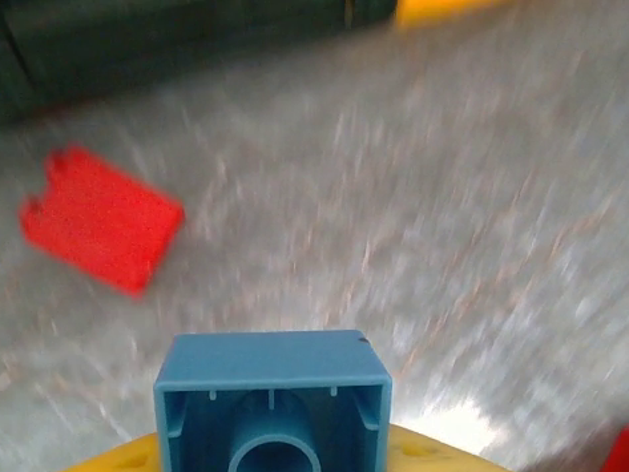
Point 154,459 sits 7.6 centimeters from the camera.
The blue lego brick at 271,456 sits 7.3 centimeters from the camera.
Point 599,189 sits 21.1 centimeters from the camera.
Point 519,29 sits 20.7 centimeters from the camera.
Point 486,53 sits 20.4 centimeters from the camera.
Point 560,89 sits 21.0 centimeters from the camera.
